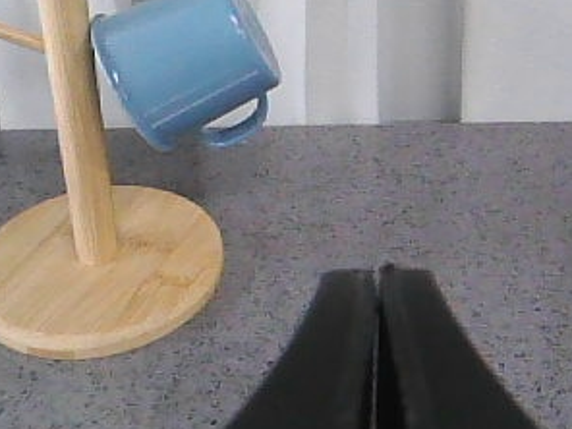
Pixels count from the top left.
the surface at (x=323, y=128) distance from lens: 66.2 cm
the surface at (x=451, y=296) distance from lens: 51.7 cm
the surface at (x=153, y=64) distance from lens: 44.5 cm
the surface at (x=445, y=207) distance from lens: 58.3 cm
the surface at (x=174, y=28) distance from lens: 44.5 cm
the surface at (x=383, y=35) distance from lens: 63.2 cm
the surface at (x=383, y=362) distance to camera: 9.7 cm
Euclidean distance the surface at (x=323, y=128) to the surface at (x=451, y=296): 18.9 cm
